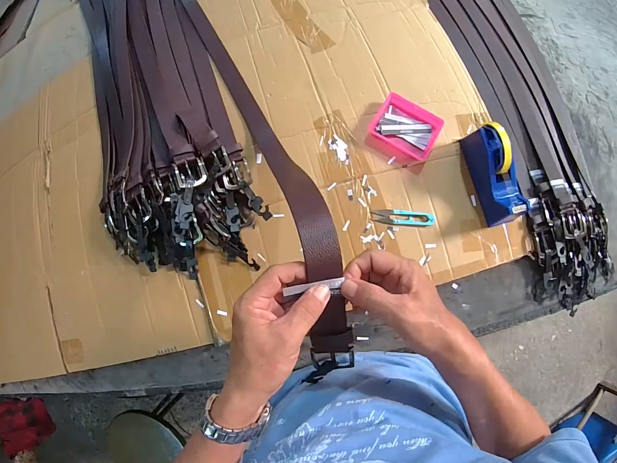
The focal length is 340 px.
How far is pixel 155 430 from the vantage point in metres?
0.69

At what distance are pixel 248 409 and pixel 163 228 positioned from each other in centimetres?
34.2

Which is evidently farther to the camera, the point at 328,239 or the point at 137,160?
the point at 137,160

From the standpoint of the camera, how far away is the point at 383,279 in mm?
313

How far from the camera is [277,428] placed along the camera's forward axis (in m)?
0.33

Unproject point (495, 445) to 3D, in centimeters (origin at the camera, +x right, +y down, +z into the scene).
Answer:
(21.3, 22.9, 27.2)

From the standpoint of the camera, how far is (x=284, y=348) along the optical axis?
0.858 ft

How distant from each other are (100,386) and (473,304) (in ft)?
2.43

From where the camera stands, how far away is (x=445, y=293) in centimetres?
51.4

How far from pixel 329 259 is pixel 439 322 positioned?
11.2 centimetres

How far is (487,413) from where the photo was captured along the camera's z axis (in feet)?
0.90

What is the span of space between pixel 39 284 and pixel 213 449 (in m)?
0.62

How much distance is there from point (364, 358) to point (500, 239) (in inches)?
11.98

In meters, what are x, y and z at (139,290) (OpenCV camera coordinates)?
(-0.315, 0.104, 0.559)

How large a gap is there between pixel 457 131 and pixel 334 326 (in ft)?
1.39

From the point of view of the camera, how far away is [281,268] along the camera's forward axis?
0.29 metres

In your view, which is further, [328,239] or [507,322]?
[507,322]

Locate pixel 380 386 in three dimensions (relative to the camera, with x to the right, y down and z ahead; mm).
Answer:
(83, 174, 344)

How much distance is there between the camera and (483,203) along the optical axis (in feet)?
1.68

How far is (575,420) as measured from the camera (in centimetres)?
101.3
